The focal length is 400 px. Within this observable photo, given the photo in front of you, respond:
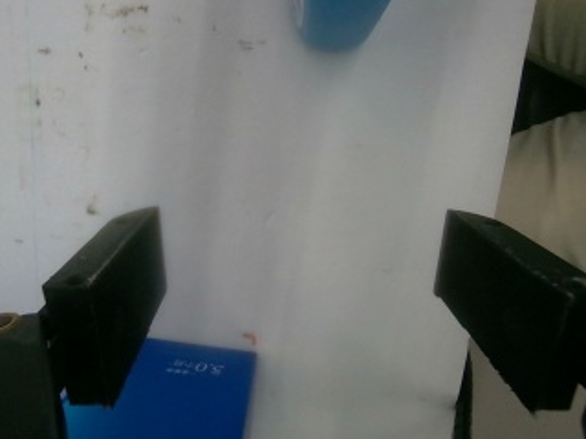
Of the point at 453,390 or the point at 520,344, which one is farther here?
the point at 453,390

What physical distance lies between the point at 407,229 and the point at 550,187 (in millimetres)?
197

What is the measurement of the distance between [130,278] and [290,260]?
0.18m

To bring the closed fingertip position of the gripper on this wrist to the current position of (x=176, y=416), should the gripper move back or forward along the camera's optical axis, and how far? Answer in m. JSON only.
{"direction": "forward", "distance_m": 0.087}

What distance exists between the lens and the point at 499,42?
0.24m

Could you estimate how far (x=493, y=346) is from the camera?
0.281ft

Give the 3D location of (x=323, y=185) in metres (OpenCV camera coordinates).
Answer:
(0.018, -0.021, 0.251)

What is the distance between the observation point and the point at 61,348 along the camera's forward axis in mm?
67

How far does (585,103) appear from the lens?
18.33 inches

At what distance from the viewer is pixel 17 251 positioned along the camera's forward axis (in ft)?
0.84

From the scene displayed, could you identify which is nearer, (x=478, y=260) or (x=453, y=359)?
(x=478, y=260)

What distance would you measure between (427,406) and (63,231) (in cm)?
27.6

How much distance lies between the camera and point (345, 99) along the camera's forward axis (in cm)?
24.2

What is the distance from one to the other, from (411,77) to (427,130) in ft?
0.11

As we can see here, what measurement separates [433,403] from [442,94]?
0.20m

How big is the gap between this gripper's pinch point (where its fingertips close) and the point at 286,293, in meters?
0.15

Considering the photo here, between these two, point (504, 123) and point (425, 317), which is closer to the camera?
point (504, 123)

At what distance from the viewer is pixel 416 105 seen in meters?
0.24

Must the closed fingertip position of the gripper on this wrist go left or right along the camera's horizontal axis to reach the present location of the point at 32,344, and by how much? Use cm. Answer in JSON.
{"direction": "left", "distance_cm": 4.1}

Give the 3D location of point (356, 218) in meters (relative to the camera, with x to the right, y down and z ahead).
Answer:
(0.039, -0.001, 0.255)

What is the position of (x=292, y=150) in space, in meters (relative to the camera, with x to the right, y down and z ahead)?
(-0.001, -0.043, 0.247)

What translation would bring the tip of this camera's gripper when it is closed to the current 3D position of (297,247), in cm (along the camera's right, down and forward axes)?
(0.2, 1.1, 14.4)

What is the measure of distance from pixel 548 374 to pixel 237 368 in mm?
206

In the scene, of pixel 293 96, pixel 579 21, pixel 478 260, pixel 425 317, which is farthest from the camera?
pixel 579 21

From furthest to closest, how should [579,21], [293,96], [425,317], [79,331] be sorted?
1. [579,21]
2. [425,317]
3. [293,96]
4. [79,331]

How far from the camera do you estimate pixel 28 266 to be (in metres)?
0.26

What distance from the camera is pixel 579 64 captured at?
1.354 feet
